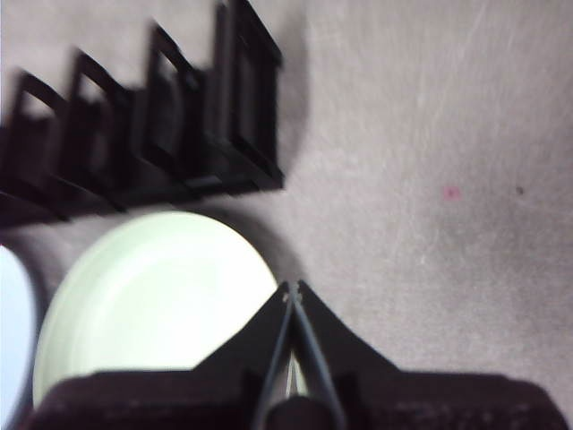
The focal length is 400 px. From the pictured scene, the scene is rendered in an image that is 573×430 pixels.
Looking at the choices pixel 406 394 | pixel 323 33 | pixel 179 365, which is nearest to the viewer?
pixel 406 394

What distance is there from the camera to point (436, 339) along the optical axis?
0.749ft

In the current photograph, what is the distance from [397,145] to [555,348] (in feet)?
0.476

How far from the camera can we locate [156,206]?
0.333 meters

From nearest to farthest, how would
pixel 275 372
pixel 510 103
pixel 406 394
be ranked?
pixel 406 394 < pixel 275 372 < pixel 510 103

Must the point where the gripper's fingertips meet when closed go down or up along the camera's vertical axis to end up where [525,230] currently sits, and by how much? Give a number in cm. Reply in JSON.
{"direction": "up", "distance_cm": 2.0}

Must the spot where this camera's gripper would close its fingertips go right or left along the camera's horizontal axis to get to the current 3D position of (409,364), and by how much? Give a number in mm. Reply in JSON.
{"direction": "right", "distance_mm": 65}

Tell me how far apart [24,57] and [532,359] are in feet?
1.845

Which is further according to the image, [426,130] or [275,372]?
[426,130]

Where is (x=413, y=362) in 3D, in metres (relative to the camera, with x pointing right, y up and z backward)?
(0.067, -0.084, -0.229)

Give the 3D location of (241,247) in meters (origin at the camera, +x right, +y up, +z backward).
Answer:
(-0.037, -0.024, -0.286)

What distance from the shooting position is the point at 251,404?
6.4 centimetres

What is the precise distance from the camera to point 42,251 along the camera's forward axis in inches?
14.45

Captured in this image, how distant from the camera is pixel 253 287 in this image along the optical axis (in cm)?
27.8

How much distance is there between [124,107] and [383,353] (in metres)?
0.288

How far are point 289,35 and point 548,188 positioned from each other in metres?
0.222

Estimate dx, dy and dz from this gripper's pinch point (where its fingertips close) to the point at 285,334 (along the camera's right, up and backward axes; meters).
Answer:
(-0.003, 0.000, 0.023)

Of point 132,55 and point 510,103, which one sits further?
point 132,55

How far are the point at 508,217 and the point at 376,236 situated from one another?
7.5 cm

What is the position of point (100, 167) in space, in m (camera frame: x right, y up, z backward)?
(-0.156, 0.037, -0.327)

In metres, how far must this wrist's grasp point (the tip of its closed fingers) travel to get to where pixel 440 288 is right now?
0.140

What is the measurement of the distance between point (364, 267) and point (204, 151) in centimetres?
15.4

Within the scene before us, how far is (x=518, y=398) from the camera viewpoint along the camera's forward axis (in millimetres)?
54

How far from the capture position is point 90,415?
53 millimetres

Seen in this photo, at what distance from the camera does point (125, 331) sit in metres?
0.309

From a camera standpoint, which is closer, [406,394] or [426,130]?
[406,394]

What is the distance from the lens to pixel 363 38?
0.302 m
